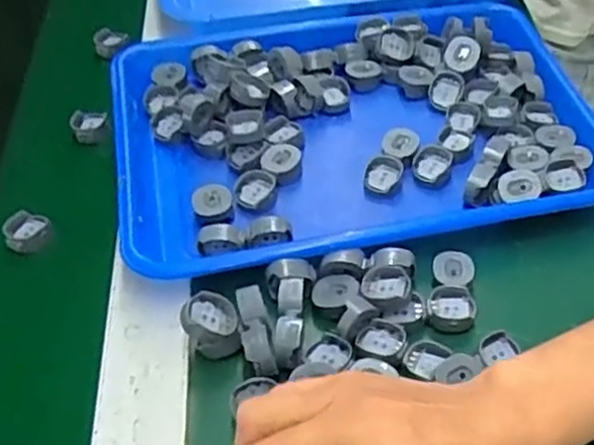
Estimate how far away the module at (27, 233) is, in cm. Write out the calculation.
Endpoints: (2, 232), (52, 232)
Real size ≈ 3.4 cm
Apparent size = 52 - 2 = 50 px
Focal length ≈ 700 px
Depth = focal length × real size / apparent size = 700 × 3.4 / 50 = 47.6 cm
